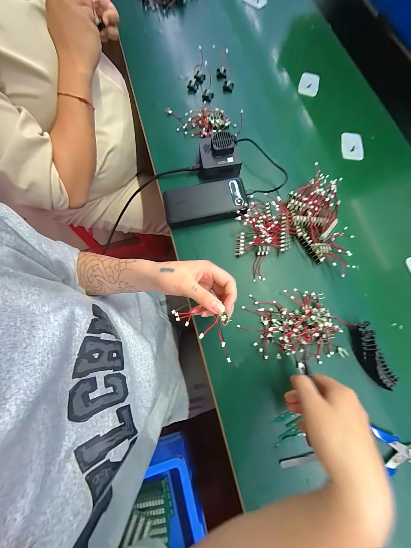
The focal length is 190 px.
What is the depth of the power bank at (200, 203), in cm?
36.9
